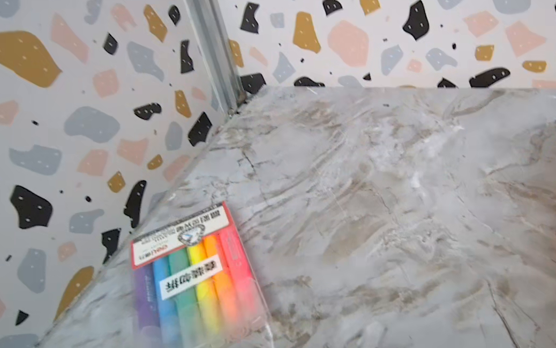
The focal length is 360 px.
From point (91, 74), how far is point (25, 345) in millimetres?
253

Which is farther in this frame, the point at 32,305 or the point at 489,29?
the point at 489,29

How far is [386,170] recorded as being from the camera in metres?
0.36

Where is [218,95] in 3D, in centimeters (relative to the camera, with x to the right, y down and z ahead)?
(-9.0, -11.4, 58.5)

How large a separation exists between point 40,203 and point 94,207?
0.178 ft

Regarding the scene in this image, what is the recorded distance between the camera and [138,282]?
30.4 centimetres

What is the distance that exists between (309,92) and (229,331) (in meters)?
0.35

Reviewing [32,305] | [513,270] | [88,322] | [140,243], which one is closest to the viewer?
[513,270]

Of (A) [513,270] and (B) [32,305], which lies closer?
(A) [513,270]

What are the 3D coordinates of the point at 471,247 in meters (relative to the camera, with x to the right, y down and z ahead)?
(0.153, 0.055, 0.267)

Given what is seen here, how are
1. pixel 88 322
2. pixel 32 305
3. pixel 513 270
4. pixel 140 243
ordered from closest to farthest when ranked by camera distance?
pixel 513 270 → pixel 88 322 → pixel 140 243 → pixel 32 305

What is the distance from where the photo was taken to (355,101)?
473 millimetres

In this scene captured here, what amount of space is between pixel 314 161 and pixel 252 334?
0.19m

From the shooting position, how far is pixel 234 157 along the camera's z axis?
43.9 centimetres

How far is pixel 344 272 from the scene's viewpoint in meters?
0.28

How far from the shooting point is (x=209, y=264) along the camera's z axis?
0.975 ft

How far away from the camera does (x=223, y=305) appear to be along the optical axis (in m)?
0.27

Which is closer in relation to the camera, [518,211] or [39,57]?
[518,211]

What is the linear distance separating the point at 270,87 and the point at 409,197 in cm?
31.2

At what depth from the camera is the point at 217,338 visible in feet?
0.83

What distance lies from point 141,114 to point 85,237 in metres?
0.15

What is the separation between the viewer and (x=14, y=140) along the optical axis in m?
0.34

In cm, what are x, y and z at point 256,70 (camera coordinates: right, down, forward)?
(-2.9, -14.7, 56.8)
